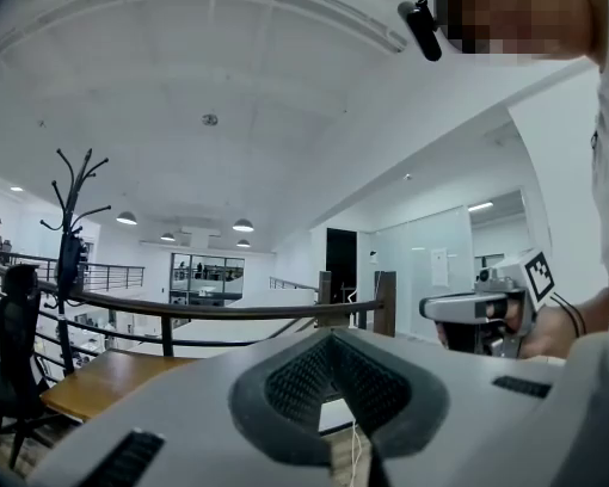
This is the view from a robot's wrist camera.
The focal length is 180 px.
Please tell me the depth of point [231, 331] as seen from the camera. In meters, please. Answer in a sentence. The camera is 2.33 metres from point [231, 331].
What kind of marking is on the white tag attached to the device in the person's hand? A black-and-white square code pattern
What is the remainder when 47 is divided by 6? The remainder is 5, because 6 times 7 is 42 and 47 minus 42 is 5.
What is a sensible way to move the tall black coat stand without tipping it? Hold its central pole upright
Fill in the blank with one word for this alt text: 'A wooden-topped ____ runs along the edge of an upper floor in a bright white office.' Railing
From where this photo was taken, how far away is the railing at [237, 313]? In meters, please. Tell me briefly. Somewhere near 1.06 metres.
